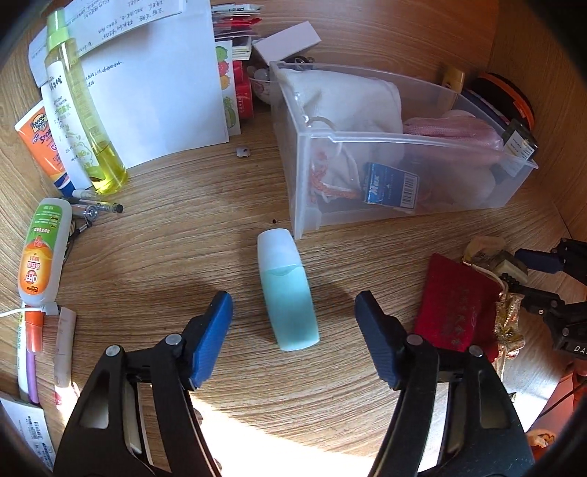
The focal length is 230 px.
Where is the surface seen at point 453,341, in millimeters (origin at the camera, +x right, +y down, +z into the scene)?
(94, 61, 98)

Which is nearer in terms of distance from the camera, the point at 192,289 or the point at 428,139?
the point at 428,139

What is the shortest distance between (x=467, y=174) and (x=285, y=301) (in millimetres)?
153

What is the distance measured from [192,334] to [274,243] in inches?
2.63

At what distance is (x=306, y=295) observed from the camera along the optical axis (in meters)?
0.112

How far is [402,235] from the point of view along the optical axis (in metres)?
0.154

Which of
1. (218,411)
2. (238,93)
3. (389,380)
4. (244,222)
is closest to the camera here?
(389,380)

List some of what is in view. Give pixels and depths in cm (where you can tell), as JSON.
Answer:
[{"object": "white cap", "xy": [278, 249], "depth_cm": 12.2}, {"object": "orange sunscreen tube", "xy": [40, 139]}, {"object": "orange-green bottle", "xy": [44, 253]}, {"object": "yellow spray bottle", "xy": [84, 110]}, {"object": "clear plastic bin", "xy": [477, 206]}]

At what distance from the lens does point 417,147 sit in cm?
9.9

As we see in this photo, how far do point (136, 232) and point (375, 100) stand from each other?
0.209m

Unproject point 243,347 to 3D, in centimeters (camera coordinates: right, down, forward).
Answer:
(-2.7, 5.9, 10.9)

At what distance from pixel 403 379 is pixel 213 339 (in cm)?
7.5

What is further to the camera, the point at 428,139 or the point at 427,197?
the point at 427,197

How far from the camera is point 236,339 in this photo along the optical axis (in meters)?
0.111

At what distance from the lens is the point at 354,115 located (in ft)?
0.438

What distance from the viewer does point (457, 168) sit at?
0.386ft

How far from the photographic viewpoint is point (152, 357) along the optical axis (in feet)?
0.198

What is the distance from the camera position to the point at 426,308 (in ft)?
0.382
